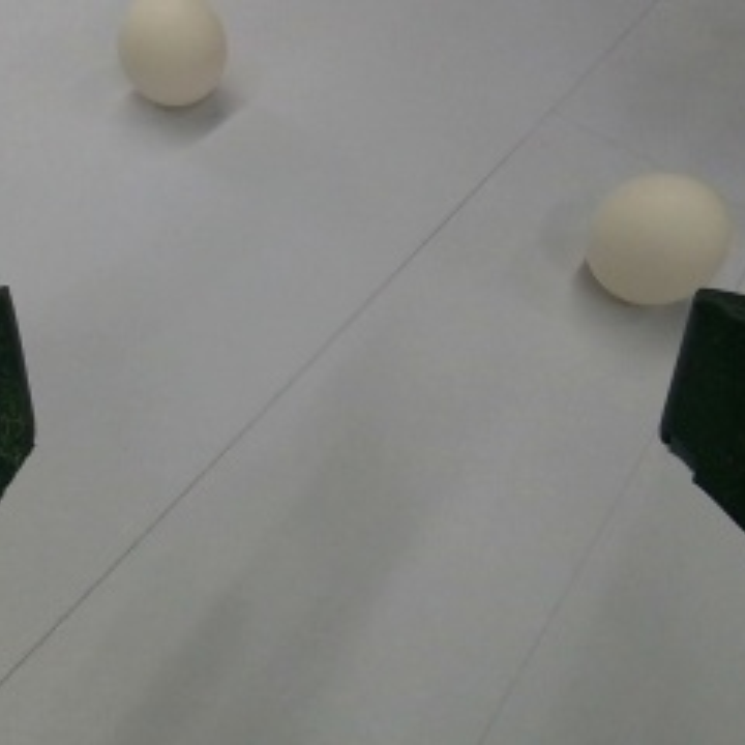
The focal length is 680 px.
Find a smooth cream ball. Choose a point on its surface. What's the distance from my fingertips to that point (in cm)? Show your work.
Where the fingertips would meet: pixel (333, 342), depth ≈ 10.8 cm
Smooth cream ball: pixel (662, 228), depth ≈ 19.3 cm
Ahead = object depth - fingertip depth = 19.3 - 10.8 = 8.5 cm
Right of the fingertips ≈ 9.9 cm
Down from the fingertips ≈ -3.7 cm
Total distance = sqrt(ahead^2 + right^2 + down^2) = sqrt(8.5^2 + 9.9^2 + (-3.7)^2) = 13.6 cm
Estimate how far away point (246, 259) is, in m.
0.221
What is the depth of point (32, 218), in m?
0.226
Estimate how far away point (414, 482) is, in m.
0.183
